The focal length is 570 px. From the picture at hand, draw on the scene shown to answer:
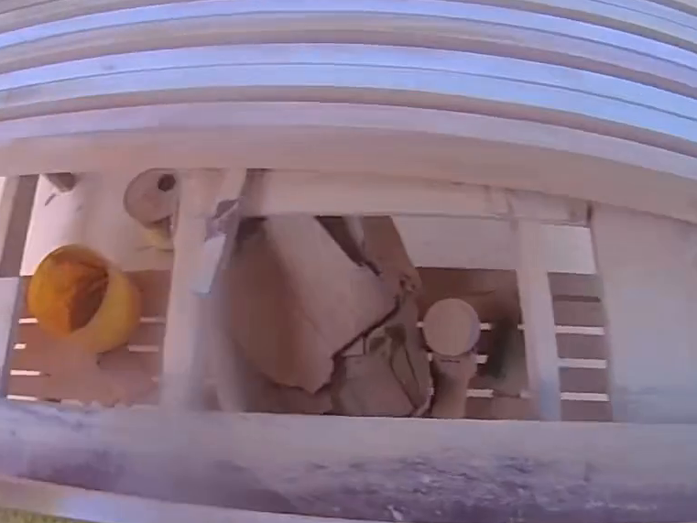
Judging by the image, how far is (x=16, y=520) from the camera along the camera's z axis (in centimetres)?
37.5

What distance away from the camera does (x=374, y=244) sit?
970 millimetres

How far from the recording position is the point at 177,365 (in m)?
0.633

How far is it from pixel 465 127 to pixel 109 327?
2.243 feet

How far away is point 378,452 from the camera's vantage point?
535 millimetres

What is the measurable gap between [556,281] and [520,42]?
11.38 inches

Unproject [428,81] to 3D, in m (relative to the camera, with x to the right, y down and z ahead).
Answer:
(0.101, -0.211, 0.638)

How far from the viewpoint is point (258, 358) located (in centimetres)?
92.7

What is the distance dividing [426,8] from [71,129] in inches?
17.16

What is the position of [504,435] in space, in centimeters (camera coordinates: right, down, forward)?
(16.6, 16.8, 54.5)

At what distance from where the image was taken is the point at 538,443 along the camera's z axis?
54.1 centimetres

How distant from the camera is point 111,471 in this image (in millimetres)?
526

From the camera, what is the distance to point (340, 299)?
3.126 ft

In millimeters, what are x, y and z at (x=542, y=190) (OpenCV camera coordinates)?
(253, -97, 695)

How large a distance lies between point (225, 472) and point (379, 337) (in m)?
0.462

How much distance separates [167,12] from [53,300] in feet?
1.806

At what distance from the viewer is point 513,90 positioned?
644mm
